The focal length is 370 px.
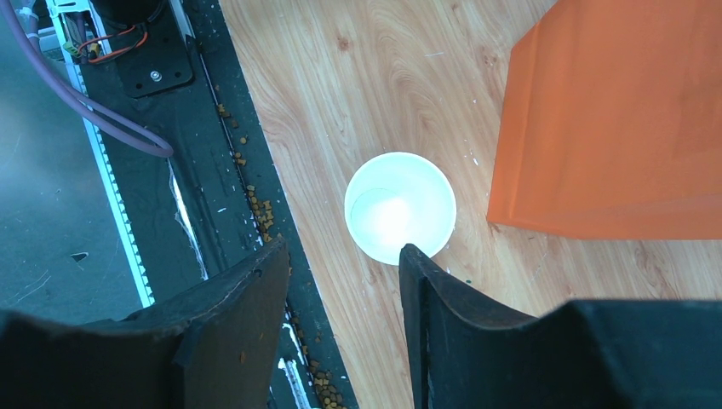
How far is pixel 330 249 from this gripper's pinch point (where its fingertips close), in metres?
0.238

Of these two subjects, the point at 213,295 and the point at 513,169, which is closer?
the point at 213,295

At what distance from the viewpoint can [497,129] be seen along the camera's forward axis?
1.367ft

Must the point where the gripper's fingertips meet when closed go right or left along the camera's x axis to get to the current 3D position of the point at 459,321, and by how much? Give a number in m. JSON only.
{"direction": "right", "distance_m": 0.025}

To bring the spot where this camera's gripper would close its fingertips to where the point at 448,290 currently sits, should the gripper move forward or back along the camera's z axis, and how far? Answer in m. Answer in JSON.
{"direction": "back", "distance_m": 0.058}

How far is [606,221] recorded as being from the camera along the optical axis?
0.811 feet

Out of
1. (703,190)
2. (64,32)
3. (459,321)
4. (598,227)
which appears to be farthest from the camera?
(64,32)

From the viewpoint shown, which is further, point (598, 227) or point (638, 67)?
point (598, 227)

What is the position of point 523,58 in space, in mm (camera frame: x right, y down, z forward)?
(179, -156, 392)

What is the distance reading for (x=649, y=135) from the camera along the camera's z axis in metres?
0.212

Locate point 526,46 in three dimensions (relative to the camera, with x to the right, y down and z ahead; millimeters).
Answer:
(183, -168, 392)

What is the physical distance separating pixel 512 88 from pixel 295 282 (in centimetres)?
32.0

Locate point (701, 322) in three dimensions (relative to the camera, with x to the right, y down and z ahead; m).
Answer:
(0.031, 0.011, 0.033)

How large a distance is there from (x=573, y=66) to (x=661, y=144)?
12.6 centimetres

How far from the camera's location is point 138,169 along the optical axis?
36.8 centimetres

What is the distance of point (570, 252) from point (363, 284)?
0.777 ft

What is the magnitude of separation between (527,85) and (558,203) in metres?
0.151

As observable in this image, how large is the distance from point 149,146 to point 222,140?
0.069 m

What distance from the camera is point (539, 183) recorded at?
314 mm

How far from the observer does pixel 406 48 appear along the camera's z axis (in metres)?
0.415

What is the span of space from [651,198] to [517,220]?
0.143 metres

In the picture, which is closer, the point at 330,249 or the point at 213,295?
the point at 213,295

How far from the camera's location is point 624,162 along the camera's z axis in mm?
225

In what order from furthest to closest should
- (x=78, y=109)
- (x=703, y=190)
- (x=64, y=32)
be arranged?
(x=64, y=32) > (x=78, y=109) > (x=703, y=190)

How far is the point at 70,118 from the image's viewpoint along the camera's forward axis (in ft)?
1.205

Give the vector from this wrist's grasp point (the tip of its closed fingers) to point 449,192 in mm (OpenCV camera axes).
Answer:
(79, -25, 138)

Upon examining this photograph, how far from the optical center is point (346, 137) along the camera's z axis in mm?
398
